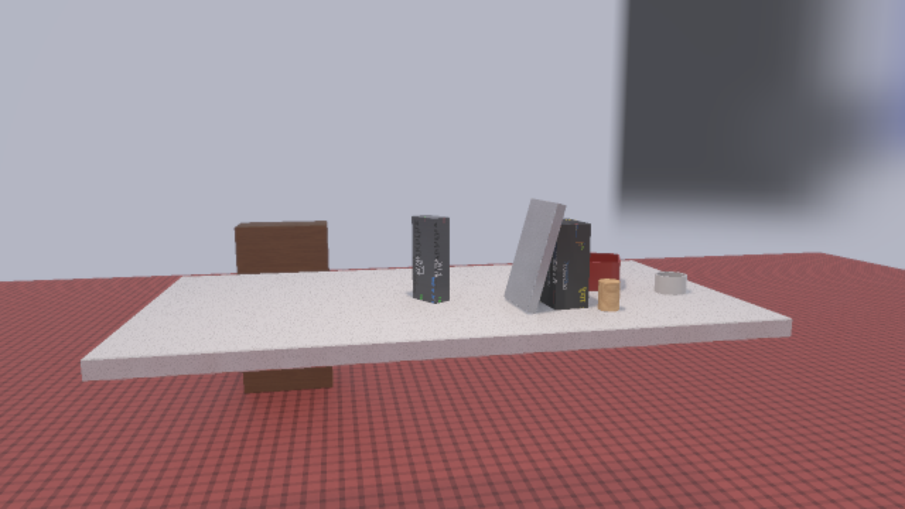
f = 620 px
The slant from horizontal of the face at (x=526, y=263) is 74°.
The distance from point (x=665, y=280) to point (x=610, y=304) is 18 cm.
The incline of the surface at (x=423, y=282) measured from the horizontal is 90°.
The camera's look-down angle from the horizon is 9°.
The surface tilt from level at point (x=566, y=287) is 90°.
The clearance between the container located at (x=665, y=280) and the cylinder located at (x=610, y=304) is 15 cm.
